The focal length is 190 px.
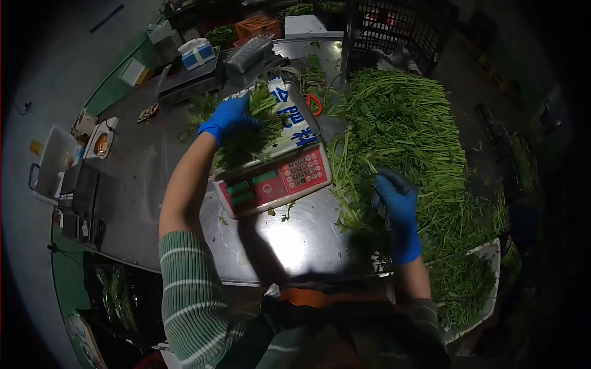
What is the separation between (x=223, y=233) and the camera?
526mm

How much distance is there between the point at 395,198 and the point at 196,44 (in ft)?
2.937

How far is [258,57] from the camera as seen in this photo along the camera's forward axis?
27.74 inches

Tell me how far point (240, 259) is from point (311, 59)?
2.815 feet

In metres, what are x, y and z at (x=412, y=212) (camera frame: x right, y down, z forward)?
(0.181, 0.036, 0.235)

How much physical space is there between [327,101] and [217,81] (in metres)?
0.489

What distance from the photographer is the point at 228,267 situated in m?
0.497

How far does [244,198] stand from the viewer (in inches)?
20.53

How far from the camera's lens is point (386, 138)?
0.417 m

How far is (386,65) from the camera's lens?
0.619 metres

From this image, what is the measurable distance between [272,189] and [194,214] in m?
0.273

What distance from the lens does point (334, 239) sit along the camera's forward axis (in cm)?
49.4

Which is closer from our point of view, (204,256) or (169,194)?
(204,256)

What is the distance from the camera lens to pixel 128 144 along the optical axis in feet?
2.270

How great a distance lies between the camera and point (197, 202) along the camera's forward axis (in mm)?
276

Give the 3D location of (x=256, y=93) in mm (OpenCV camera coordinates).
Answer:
(-73, -208, 374)

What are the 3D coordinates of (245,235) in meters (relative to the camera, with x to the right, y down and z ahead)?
(-0.130, 0.140, 0.534)

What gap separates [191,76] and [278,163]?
2.071 feet

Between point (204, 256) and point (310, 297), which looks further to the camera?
point (310, 297)

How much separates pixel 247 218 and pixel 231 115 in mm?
310
